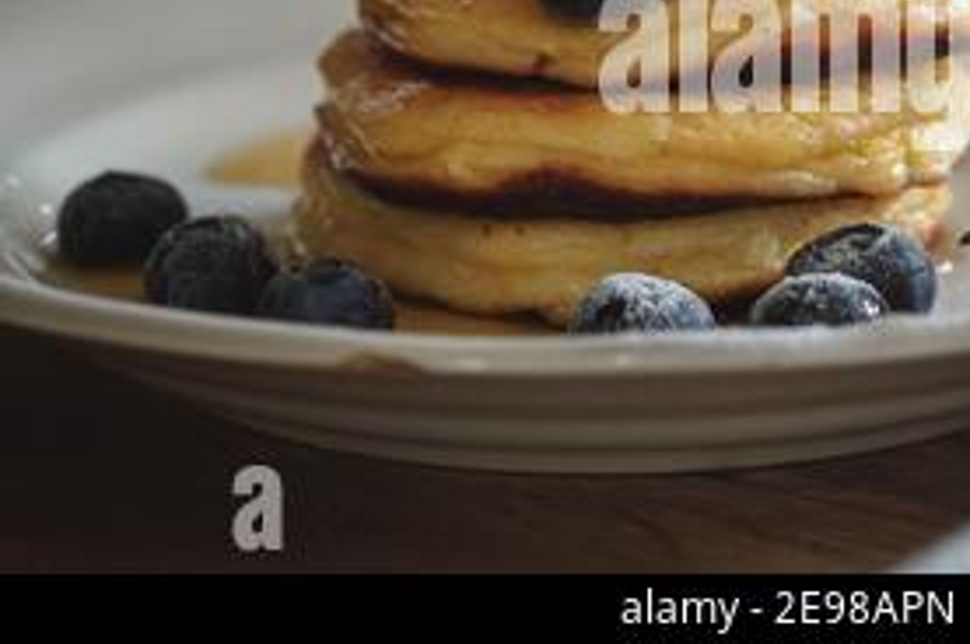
The range from the camera to the stack of pancakes at x=583, y=176 is 18.6 in.
Looking through the camera, the pancake at x=621, y=145 is about 18.5 in away.
The z-distance from the camera to pixel x=330, y=411 is 17.0 in.
The range from the camera to the blueberry at x=873, y=264 is 18.1 in.
Seen from the camera, pixel x=534, y=397 lies at a depth of 16.5 in.
